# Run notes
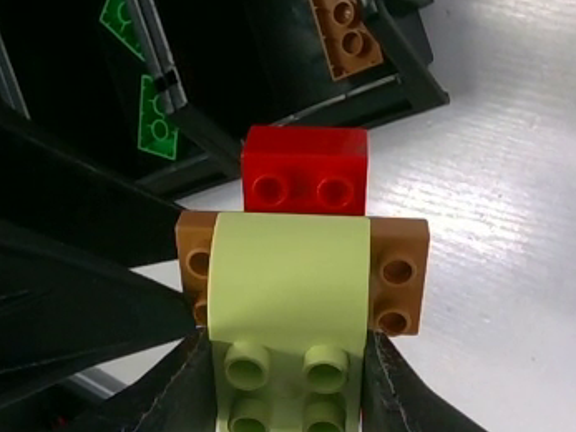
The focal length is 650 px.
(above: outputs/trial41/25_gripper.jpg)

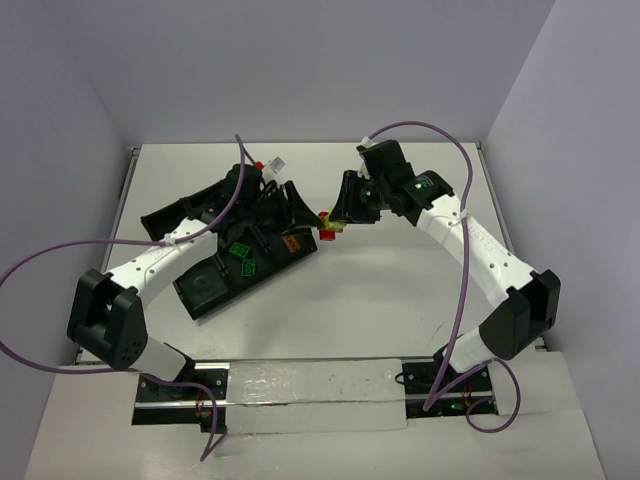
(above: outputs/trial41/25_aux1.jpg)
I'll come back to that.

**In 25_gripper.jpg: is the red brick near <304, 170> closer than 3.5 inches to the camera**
nope

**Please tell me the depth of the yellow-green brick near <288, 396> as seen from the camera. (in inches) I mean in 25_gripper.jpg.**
5.5 inches

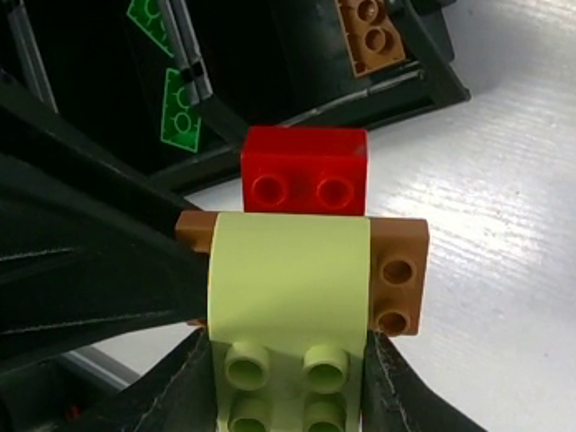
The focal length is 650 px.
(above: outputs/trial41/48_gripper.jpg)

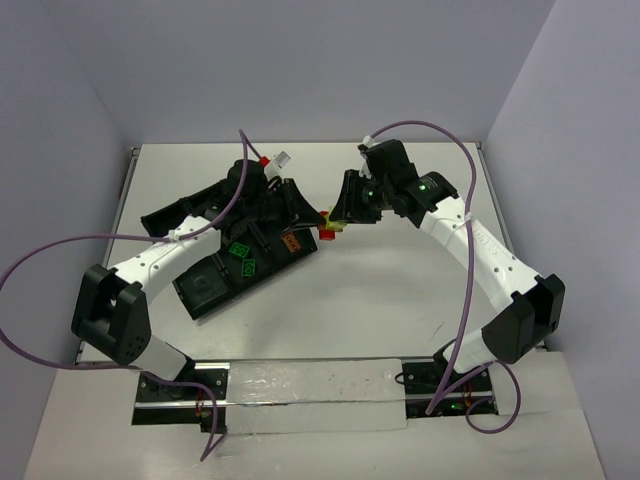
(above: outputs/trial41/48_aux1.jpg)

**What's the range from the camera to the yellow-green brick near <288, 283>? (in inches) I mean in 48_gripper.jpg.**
5.3 inches

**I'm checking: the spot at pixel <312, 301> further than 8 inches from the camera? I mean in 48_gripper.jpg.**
nope

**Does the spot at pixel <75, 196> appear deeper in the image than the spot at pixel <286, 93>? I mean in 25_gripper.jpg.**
nope

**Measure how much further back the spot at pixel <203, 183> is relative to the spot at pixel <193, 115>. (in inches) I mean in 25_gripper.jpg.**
2.3 inches

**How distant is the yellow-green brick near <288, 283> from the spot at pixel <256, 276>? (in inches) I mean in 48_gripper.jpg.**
0.3 inches

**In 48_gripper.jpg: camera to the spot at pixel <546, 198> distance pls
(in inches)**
13.0 inches

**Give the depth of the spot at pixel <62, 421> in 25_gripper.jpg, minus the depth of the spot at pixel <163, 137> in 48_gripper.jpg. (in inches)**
4.9 inches

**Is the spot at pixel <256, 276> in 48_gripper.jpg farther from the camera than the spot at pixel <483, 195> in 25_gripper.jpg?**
nope

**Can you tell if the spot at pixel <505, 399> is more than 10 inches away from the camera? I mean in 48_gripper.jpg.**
yep

